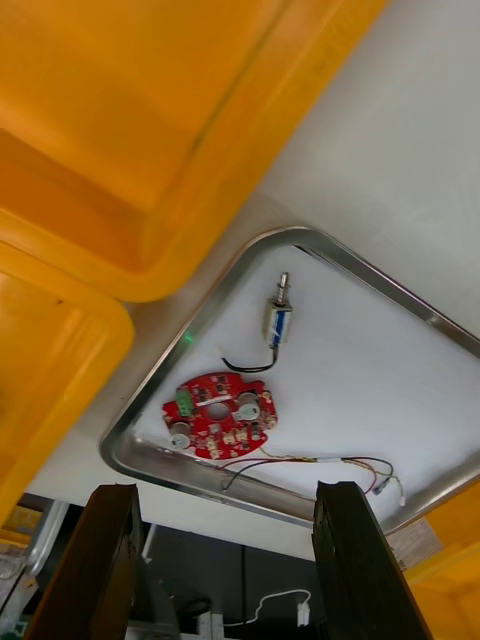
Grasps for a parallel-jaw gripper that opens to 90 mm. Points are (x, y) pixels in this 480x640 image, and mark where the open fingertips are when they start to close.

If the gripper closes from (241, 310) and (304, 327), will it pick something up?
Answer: Yes

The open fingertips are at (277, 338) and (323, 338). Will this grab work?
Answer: No

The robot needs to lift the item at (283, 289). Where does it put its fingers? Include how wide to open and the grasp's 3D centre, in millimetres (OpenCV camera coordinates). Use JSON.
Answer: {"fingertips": [[248, 327], [298, 326]], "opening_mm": 37, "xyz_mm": [31, 12, 284]}

